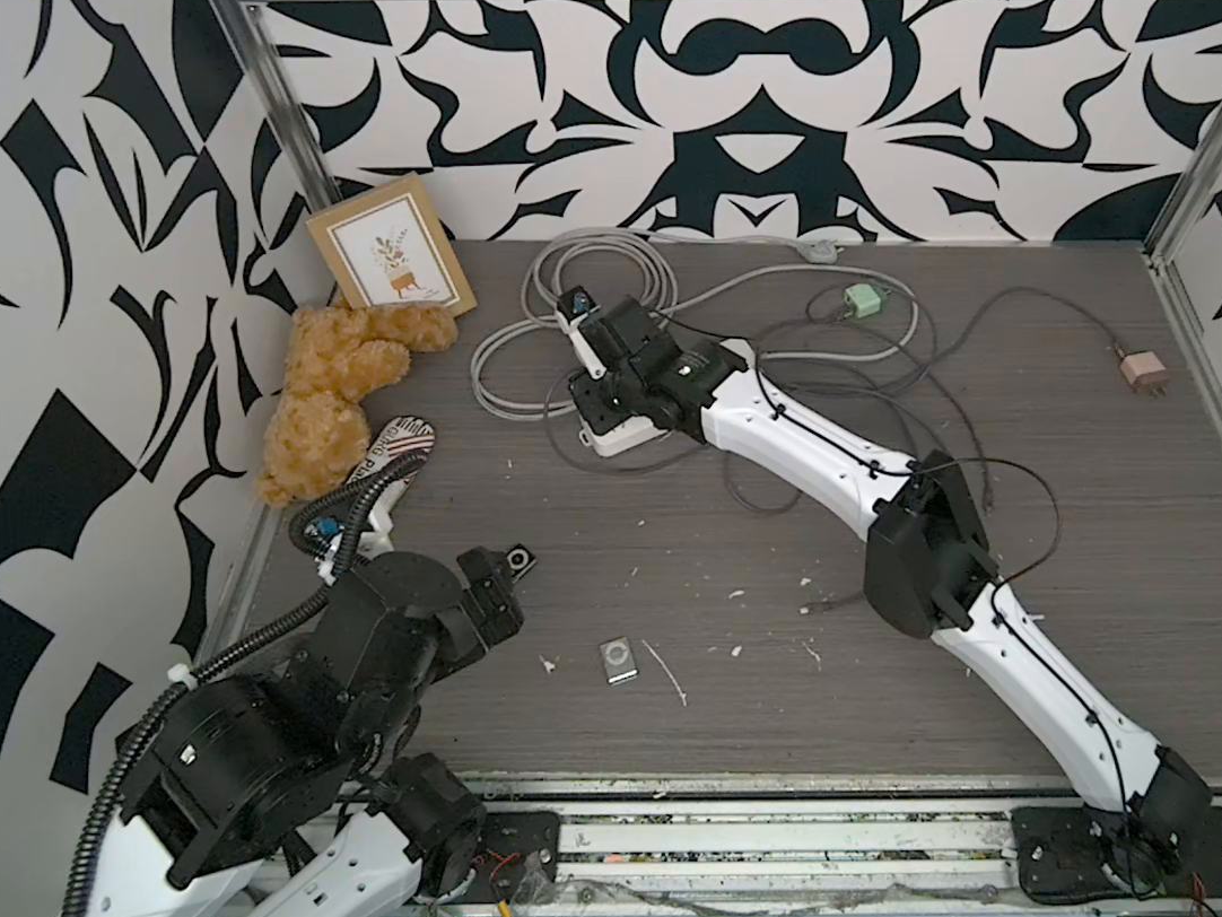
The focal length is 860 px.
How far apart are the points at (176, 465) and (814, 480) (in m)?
0.657
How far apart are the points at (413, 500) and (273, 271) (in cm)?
35.8
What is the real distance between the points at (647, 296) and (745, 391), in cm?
46.1
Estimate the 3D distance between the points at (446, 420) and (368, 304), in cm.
18.0
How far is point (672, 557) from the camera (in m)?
0.936
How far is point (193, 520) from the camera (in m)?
0.916
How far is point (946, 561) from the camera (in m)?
0.669
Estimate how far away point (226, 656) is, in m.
0.477
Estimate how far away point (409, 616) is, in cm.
47.7
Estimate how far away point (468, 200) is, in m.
1.207
